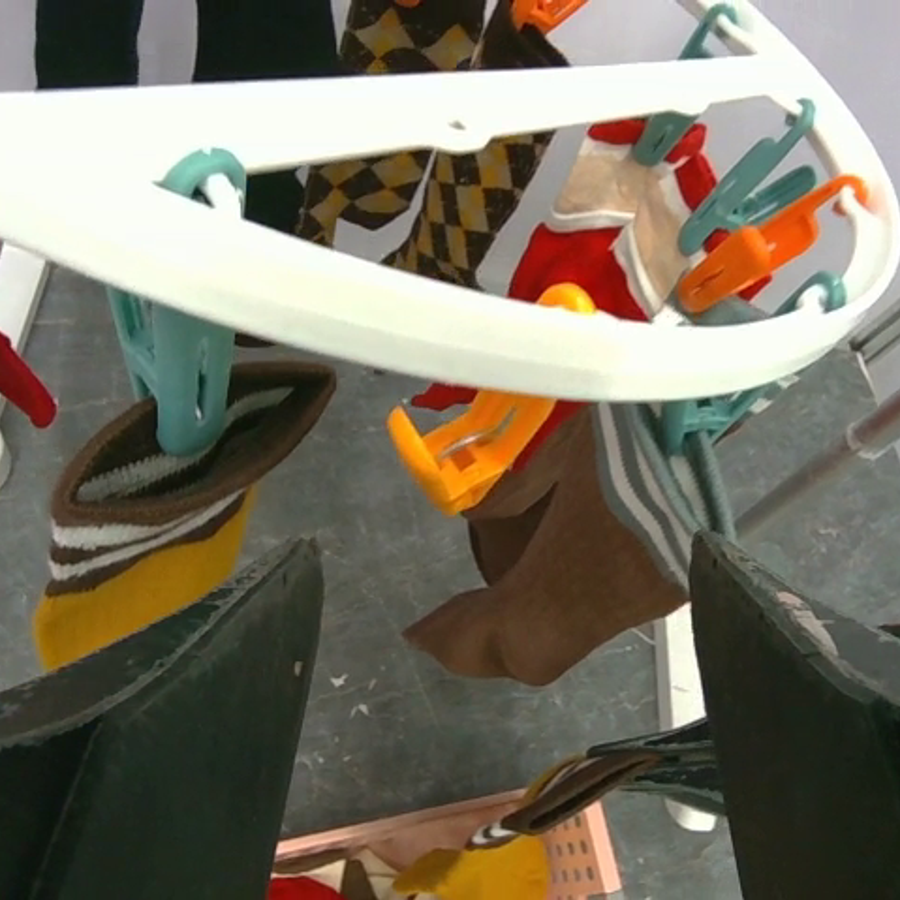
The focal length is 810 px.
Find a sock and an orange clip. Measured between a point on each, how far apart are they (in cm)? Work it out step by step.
Sock: pixel (151, 508), depth: about 17.3 cm
Orange clip: pixel (763, 245), depth: about 25.2 cm
Difference across the image: about 17.3 cm
Depth difference = 25.2 - 17.3 = 7.9 cm
Total distance = sqrt(difference across the image^2 + depth difference^2) = sqrt(17.3^2 + 7.9^2) = 19.0 cm
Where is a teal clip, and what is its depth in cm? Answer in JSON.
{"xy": [177, 348], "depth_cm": 14.8}
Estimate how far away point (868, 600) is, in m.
0.76
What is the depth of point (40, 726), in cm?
6.9
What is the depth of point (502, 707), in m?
0.58
